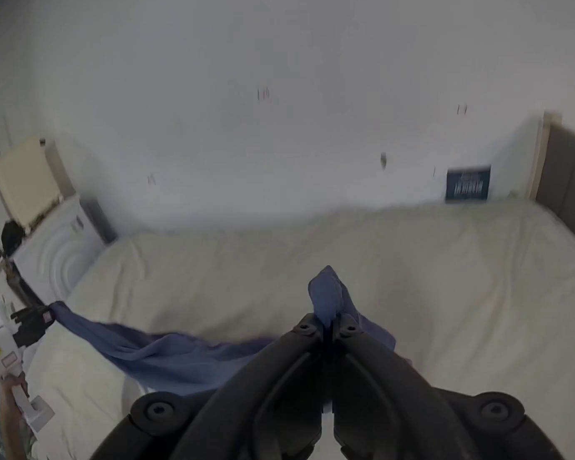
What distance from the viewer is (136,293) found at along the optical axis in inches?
28.98

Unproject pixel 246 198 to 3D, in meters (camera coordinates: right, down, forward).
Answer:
(-0.162, -0.122, 0.924)

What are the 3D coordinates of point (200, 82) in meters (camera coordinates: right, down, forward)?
(-0.320, -0.494, 0.686)

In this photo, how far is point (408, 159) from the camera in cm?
68.7

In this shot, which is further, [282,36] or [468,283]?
[282,36]

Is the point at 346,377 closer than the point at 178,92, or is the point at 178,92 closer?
the point at 346,377

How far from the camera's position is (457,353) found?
0.321 metres

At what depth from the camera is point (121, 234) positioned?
1.336 metres

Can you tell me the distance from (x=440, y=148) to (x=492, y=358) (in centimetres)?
64.2

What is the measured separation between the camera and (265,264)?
70.1cm

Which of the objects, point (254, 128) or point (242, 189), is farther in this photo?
point (242, 189)

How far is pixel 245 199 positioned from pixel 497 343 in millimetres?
910

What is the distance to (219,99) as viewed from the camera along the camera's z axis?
0.712 meters

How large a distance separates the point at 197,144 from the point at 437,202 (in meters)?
0.914

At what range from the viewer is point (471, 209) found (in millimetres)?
619

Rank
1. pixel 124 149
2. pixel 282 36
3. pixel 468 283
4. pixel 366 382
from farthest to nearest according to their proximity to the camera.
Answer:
1. pixel 124 149
2. pixel 282 36
3. pixel 468 283
4. pixel 366 382

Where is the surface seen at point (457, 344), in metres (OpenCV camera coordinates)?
(0.307, 0.225, 0.333)

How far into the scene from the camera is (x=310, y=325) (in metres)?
0.101

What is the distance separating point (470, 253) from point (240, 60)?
882mm

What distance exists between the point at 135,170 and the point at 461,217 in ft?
4.463

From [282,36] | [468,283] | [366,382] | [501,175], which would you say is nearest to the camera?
[366,382]

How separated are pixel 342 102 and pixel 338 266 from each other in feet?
1.593

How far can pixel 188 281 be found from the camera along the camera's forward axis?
2.386 feet
